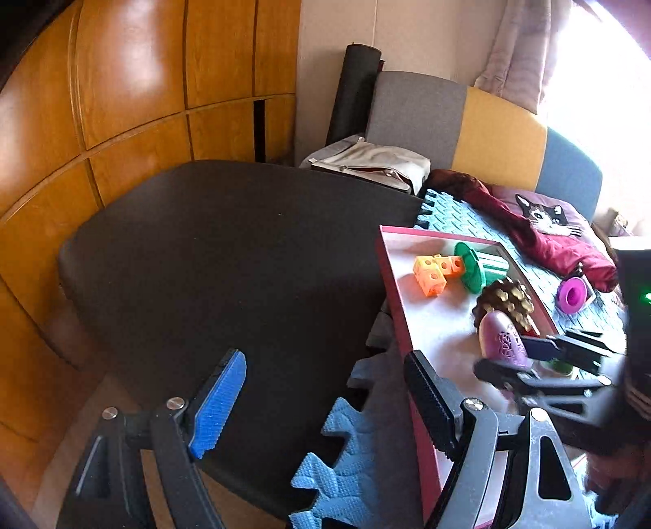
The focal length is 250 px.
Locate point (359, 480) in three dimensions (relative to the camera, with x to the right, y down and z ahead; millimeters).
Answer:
(24, 128, 125)

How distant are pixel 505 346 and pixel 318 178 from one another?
457mm

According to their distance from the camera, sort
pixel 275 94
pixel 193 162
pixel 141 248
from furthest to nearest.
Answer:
pixel 275 94, pixel 193 162, pixel 141 248

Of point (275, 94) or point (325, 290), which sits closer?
point (325, 290)

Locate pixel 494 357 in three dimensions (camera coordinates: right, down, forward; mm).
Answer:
(129, 55, 151)

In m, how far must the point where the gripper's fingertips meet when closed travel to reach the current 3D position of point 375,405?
0.075

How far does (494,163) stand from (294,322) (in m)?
0.995

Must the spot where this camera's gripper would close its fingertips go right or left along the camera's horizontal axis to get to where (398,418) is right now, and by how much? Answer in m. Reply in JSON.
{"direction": "right", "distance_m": 0.055}

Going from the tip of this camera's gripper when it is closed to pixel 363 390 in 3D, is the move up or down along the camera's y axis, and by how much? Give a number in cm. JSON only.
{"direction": "down", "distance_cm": 4.7}

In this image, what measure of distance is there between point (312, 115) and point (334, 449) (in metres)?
1.483

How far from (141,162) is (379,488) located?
88.8 centimetres

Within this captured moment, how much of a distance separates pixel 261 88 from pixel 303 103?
0.354 meters

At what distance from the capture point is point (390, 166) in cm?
56.2

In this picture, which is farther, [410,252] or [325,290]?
[410,252]

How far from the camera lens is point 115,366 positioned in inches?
6.75

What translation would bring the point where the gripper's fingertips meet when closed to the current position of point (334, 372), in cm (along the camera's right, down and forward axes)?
(0.9, 3.5, 6.0)

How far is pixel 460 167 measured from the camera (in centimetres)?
80.3

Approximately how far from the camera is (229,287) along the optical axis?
0.256 meters

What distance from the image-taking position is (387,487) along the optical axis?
12.0 cm

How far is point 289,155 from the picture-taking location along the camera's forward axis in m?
1.292

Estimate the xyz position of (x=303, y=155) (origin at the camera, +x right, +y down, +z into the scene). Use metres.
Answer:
(-0.116, -0.769, 1.346)

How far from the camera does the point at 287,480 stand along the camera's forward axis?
0.418 ft

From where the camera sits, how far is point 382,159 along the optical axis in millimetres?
640

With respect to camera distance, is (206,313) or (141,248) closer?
(206,313)

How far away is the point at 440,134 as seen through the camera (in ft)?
2.542

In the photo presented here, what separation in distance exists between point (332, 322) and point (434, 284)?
0.351 feet

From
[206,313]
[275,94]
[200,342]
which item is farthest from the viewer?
[275,94]
